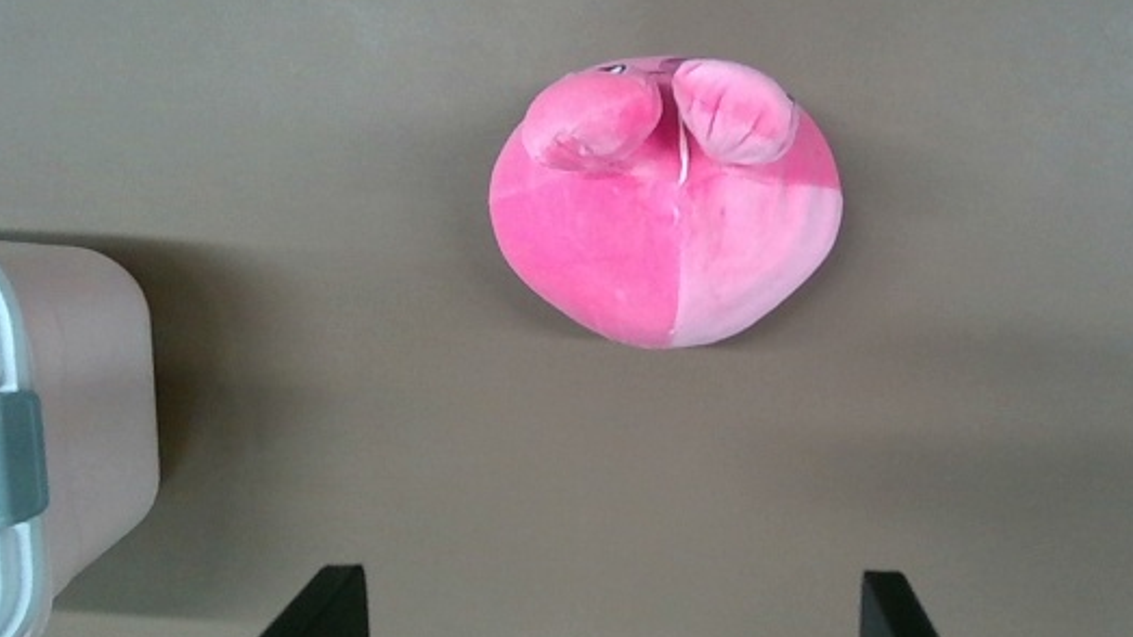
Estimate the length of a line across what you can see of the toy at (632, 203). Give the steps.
True size ≈ 18.0 cm
Edges: (488, 203), (841, 203)
Apparent size = 841 - 488 = 353 px
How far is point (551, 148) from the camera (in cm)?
33.3
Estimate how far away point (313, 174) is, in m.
0.52
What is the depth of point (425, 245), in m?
0.53
